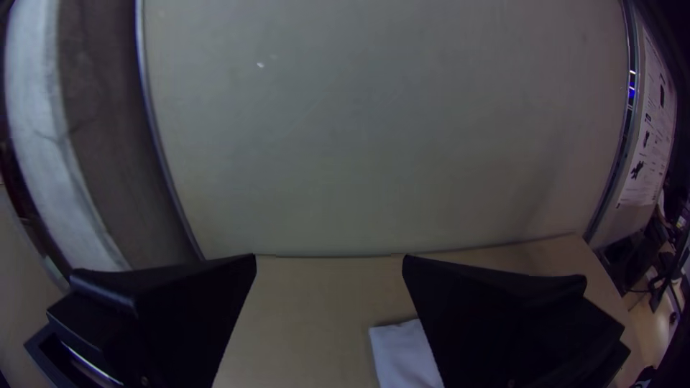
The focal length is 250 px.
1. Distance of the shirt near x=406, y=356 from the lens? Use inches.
Roughly 15.3in.
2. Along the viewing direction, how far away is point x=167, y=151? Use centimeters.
That's 49.2cm.
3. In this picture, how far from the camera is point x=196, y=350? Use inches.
I'd estimate 2.2in.
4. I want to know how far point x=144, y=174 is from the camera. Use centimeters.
It's 46.4cm away.
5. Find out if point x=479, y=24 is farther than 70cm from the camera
no
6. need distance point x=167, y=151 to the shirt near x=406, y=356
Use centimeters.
It comes to 68.2cm.
